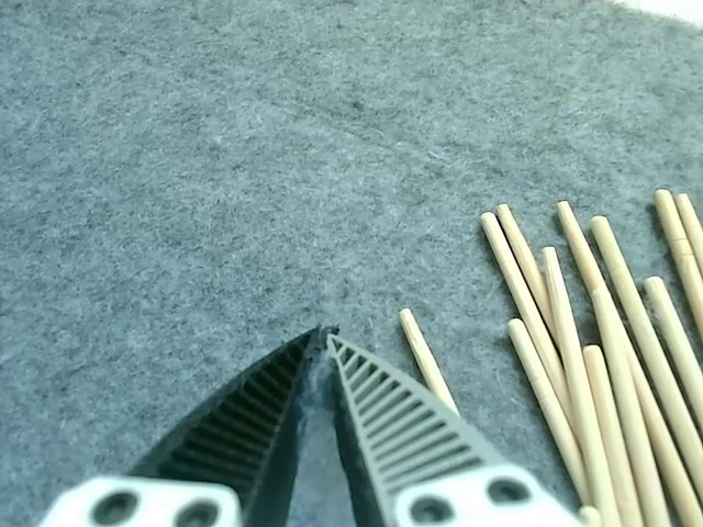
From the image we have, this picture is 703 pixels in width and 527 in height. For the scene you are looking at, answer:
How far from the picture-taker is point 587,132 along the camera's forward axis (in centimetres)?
19.4

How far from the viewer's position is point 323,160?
0.200m

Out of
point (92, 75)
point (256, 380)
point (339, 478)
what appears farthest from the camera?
point (92, 75)

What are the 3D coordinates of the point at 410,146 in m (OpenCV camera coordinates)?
(0.024, -0.047, 0.199)

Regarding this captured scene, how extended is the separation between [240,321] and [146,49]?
14.6 cm

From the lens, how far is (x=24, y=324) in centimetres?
18.2

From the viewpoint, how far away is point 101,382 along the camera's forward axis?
0.560 ft

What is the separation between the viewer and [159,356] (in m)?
0.173

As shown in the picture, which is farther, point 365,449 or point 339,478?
point 339,478

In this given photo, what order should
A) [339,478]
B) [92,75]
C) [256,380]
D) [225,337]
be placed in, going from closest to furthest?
[256,380] → [339,478] → [225,337] → [92,75]

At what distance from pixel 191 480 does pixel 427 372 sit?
93mm

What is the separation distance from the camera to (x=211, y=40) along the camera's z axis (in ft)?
0.766

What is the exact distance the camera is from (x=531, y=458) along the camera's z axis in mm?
149

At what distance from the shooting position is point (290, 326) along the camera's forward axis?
0.567 ft

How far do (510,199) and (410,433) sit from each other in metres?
0.118

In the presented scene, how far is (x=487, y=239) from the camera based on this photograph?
17.9 centimetres

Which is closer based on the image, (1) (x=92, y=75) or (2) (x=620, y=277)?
(2) (x=620, y=277)

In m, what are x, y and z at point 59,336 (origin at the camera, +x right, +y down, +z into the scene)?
(-0.105, 0.026, 0.179)

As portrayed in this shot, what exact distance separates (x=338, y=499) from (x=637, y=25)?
225 mm

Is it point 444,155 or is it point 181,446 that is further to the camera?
point 444,155

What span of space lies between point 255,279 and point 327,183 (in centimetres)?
4.7

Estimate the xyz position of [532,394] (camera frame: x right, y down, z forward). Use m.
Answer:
(0.057, 0.041, 0.156)

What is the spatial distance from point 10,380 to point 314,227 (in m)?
0.119
